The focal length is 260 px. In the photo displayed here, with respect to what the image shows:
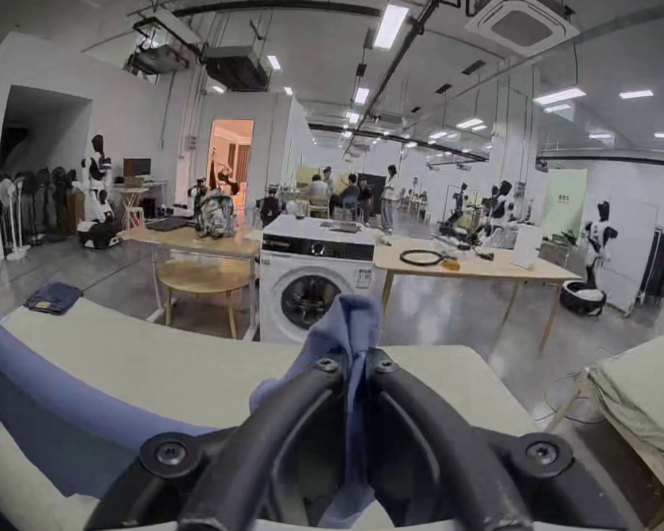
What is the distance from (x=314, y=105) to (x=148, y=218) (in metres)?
6.121

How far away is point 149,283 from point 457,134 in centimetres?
868.7

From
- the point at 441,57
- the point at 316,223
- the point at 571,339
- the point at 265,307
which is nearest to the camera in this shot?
the point at 265,307

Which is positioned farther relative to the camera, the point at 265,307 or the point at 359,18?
the point at 359,18

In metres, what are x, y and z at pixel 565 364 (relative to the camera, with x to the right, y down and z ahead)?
(2.035, 0.966, 1.532)

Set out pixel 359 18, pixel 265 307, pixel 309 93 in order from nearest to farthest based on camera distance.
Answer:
pixel 265 307 < pixel 359 18 < pixel 309 93

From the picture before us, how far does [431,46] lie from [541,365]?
7.197m

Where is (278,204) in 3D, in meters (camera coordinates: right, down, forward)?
(-0.570, -0.636, 2.625)

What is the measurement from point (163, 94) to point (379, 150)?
20.515 feet

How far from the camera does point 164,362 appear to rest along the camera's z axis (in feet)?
2.257

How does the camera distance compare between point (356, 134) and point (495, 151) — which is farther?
point (356, 134)

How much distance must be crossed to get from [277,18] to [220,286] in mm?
6725

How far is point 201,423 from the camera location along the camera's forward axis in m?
0.522

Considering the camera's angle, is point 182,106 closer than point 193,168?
Yes

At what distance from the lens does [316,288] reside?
1.402 metres

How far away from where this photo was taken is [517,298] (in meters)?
2.887

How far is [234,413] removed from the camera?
57.9 centimetres

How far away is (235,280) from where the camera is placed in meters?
1.657

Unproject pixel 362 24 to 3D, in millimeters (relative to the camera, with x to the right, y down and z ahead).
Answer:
(609, -5893, 4371)

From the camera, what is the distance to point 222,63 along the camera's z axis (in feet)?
12.158

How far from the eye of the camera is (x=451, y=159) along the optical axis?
22.558 ft

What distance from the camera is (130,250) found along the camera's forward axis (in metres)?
2.930

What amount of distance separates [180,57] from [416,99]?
7.302 m
